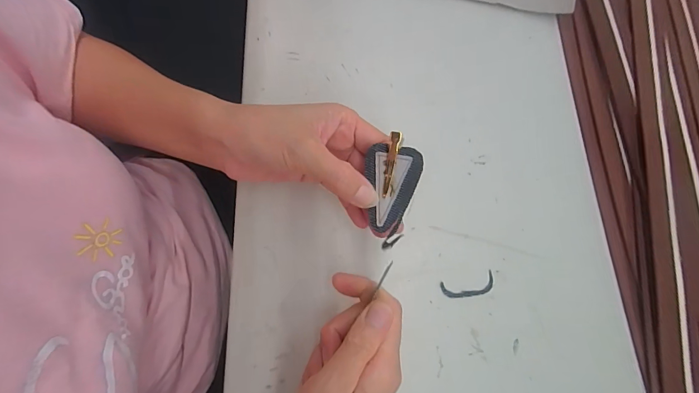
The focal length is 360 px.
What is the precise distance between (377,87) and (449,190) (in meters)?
0.114

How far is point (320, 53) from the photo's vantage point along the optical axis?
0.332 m

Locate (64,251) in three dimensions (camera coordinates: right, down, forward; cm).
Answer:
(-17.6, 3.4, 22.6)

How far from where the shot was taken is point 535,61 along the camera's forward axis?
334 millimetres

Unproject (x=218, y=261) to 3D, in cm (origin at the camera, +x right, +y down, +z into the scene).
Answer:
(-14.7, 7.3, 40.9)

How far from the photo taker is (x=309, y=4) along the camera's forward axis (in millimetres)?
339

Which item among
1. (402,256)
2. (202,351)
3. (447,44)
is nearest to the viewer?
(402,256)

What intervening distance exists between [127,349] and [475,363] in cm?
26.1

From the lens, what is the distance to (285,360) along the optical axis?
288 mm

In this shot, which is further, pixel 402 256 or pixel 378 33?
pixel 378 33

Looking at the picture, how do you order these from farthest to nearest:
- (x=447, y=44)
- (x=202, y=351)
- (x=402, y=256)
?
(x=202, y=351) → (x=447, y=44) → (x=402, y=256)

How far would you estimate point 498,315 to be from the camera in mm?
293

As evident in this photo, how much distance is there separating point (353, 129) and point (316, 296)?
13.8 cm

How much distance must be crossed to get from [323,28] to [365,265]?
0.731ft

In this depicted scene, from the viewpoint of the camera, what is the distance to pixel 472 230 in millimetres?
305

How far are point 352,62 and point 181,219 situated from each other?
0.824 feet

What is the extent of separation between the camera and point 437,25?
1.097 ft

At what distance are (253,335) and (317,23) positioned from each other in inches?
11.15

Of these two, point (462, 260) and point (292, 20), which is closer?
point (462, 260)

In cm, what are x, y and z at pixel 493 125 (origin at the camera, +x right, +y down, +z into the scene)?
(13.3, -6.6, 32.5)

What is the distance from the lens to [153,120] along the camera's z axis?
0.278 meters

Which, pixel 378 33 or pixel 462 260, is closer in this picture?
pixel 462 260

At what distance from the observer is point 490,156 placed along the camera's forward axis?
31.8 cm
